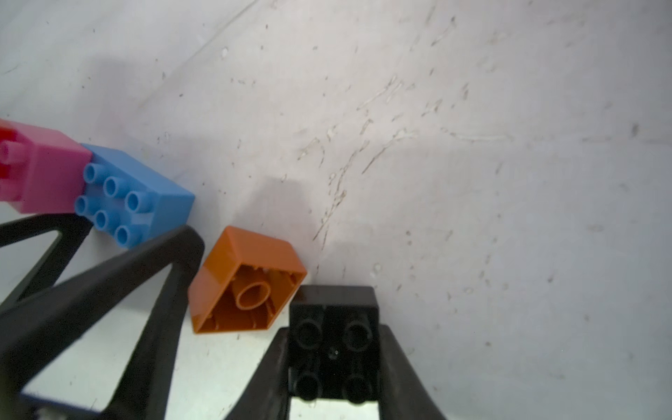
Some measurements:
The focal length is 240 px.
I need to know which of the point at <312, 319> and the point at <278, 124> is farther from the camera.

The point at <278, 124>.

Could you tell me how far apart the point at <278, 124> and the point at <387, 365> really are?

4 inches.

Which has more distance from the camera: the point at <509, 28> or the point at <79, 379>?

The point at <79, 379>.

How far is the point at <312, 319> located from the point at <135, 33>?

7 inches.

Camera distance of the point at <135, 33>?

5 inches.

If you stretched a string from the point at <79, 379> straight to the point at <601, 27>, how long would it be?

12 inches.

